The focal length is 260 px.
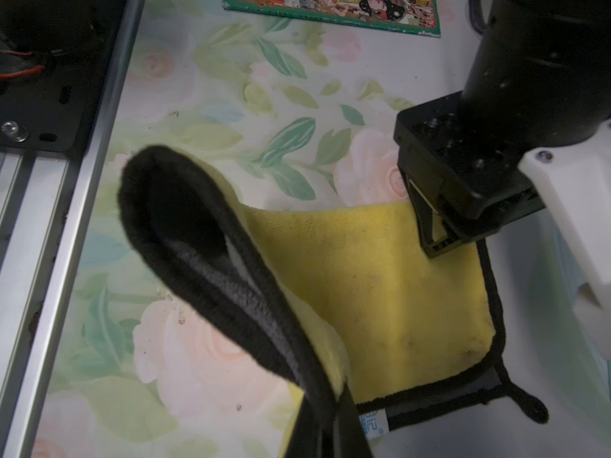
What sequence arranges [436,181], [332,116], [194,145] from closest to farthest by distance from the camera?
[436,181] → [194,145] → [332,116]

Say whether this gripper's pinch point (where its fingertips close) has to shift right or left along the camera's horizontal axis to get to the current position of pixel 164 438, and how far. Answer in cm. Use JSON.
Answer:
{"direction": "left", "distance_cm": 9.7}

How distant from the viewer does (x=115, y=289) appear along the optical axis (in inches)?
7.38

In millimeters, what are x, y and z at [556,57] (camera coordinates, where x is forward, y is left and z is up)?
(80, -82, 52)

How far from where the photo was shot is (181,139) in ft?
0.726

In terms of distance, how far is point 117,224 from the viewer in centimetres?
19.9

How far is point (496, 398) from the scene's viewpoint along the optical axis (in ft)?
0.626

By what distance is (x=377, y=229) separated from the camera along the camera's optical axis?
0.677 ft

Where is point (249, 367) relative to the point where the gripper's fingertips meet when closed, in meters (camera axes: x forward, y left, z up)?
(0.089, 0.046, -0.039)

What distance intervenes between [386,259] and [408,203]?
5.1 cm

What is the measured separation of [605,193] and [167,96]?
283 millimetres

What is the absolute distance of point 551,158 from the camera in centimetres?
9.6

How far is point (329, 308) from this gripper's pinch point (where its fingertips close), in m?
0.096

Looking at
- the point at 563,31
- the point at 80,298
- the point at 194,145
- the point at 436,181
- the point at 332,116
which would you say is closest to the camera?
the point at 563,31

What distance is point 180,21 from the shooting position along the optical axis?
9.88 inches

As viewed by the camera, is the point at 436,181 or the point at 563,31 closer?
the point at 563,31

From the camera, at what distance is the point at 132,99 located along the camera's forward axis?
0.739 feet

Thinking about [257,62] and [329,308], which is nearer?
[329,308]

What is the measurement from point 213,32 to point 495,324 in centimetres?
34.6

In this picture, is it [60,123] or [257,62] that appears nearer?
[60,123]

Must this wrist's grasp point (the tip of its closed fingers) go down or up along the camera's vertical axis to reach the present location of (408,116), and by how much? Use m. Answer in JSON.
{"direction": "up", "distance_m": 0.105}

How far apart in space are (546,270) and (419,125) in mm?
216

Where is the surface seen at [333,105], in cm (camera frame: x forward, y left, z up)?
(24.8, -2.8, 11.0)

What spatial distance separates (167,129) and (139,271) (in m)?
0.110

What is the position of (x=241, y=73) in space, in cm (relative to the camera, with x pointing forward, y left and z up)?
(24.4, 5.8, 13.3)

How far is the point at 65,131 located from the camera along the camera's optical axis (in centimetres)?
20.1

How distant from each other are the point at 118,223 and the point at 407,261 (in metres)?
0.223
